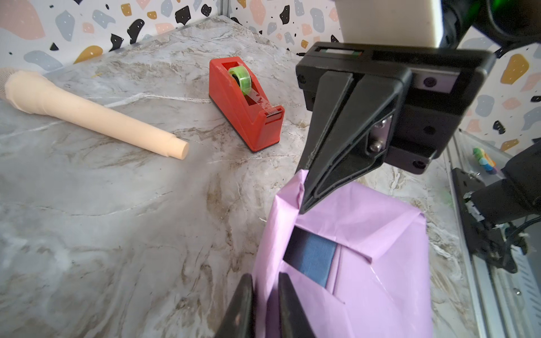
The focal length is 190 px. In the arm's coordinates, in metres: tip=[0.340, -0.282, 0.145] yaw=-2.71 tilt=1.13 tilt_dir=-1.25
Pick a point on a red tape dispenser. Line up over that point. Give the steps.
Red tape dispenser: pixel (235, 90)
Going straight down, the gripper lands at: (265, 288)
Offset right in the image ≈ -0.032 m
Offset up in the image ≈ 0.263 m
Image right, in the arm's axes = (cos(yaw), sin(yaw)) = (cos(-2.71), sin(-2.71)) = (-0.908, -0.418)
Image up, in the arm's axes = (-sin(yaw), cos(yaw)) = (0.418, -0.908)
Move = offset right × image right + offset up × image up = -0.032 × (-0.908, -0.418) + 0.263 × (0.418, -0.908) = (0.139, -0.225) m
Target = tip + move = (0.340, -0.282) + (0.139, -0.225) = (0.479, -0.507) m
Distance to move = √(0.139² + (-0.225)²) = 0.264 m
Lined up already (within 0.02 m)? 0.264 ≥ 0.02, so no
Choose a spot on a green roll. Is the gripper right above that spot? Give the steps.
Green roll: pixel (239, 73)
Going straight down, the gripper lands at: (265, 288)
Offset right in the image ≈ -0.029 m
Offset up in the image ≈ 0.281 m
Image right, in the arm's axes = (cos(yaw), sin(yaw)) = (cos(-2.71), sin(-2.71)) = (-0.908, -0.418)
Image up, in the arm's axes = (-sin(yaw), cos(yaw)) = (0.418, -0.908)
Move = offset right × image right + offset up × image up = -0.029 × (-0.908, -0.418) + 0.281 × (0.418, -0.908) = (0.144, -0.243) m
Target = tip + move = (0.340, -0.282) + (0.144, -0.243) = (0.484, -0.525) m
Distance to move = √(0.144² + (-0.243)²) = 0.282 m
Lined up (within 0.02 m)? 0.282 ≥ 0.02, so no
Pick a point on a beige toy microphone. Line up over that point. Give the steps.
Beige toy microphone: pixel (51, 101)
Going straight down, the gripper lands at: (265, 288)
Offset right in the image ≈ -0.252 m
Offset up in the image ≈ 0.202 m
Image right, in the arm's axes = (cos(yaw), sin(yaw)) = (cos(-2.71), sin(-2.71)) = (-0.908, -0.418)
Image up, in the arm's axes = (-sin(yaw), cos(yaw)) = (0.418, -0.908)
Move = offset right × image right + offset up × image up = -0.252 × (-0.908, -0.418) + 0.202 × (0.418, -0.908) = (0.313, -0.078) m
Target = tip + move = (0.340, -0.282) + (0.313, -0.078) = (0.653, -0.360) m
Distance to move = √(0.313² + (-0.078)²) = 0.323 m
Lined up already (within 0.02 m)? 0.323 ≥ 0.02, so no
